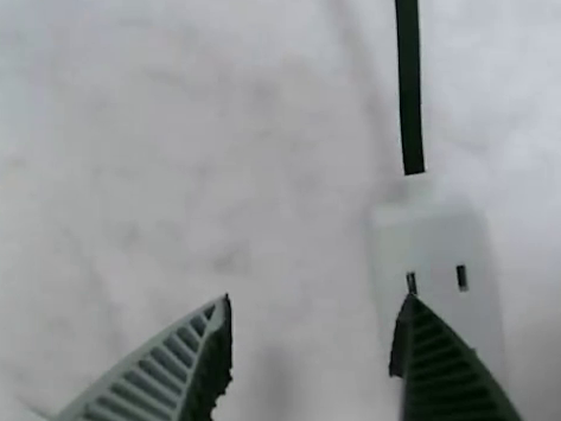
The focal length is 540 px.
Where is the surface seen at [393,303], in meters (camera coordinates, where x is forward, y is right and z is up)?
(0.150, 0.031, -0.025)

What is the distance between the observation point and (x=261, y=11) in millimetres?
129

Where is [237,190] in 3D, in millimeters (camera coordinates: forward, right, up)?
(142, -11, 5)

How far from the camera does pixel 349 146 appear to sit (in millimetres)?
137

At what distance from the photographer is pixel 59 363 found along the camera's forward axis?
15.9 centimetres

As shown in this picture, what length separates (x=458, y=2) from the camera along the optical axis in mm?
127

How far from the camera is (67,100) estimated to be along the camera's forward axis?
0.446 ft

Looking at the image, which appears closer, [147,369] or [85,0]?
[147,369]

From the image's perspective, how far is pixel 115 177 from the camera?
142mm

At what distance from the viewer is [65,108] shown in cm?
13.7

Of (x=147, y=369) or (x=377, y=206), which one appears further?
(x=377, y=206)

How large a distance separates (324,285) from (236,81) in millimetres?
59

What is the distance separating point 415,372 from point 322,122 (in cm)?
6.4

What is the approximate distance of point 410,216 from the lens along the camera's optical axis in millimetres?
142

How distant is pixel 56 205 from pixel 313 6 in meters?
0.09

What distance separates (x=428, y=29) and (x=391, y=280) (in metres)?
0.06

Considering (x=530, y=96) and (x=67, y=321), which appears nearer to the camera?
(x=530, y=96)

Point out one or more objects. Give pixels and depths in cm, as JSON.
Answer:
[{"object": "slotted socket", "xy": [438, 248], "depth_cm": 14.5}]
